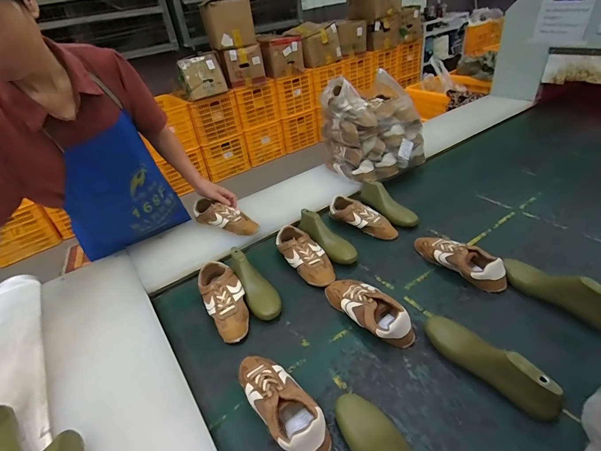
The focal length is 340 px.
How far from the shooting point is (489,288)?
831 mm

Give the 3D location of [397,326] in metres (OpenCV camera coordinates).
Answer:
(0.203, 0.210, 0.710)

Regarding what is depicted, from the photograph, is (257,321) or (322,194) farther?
(322,194)

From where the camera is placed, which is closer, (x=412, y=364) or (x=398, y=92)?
(x=412, y=364)

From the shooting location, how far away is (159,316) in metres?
0.90

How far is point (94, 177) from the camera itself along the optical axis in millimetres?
875

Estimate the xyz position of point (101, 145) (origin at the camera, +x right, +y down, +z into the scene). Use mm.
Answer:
(-504, -202, 862)

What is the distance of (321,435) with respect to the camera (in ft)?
1.84

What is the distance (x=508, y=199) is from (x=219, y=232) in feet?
3.46

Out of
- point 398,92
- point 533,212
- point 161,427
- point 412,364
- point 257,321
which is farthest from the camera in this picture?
point 398,92

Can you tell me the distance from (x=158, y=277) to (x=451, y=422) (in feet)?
2.59

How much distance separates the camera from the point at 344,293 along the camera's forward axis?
840mm

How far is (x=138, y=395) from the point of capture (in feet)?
2.22

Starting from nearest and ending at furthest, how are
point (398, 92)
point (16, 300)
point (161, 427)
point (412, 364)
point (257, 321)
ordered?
1. point (161, 427)
2. point (412, 364)
3. point (257, 321)
4. point (16, 300)
5. point (398, 92)

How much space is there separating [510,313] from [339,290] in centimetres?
38.7

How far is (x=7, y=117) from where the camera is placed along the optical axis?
729 millimetres

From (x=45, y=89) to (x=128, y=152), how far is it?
0.22 meters

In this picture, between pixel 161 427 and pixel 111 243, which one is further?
pixel 111 243

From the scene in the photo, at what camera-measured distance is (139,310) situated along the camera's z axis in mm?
858

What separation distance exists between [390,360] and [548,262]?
0.61m

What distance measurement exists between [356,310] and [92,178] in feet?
2.43

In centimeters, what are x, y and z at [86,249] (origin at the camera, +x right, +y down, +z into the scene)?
(-65.3, 7.4, 103.4)

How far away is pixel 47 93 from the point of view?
0.75m
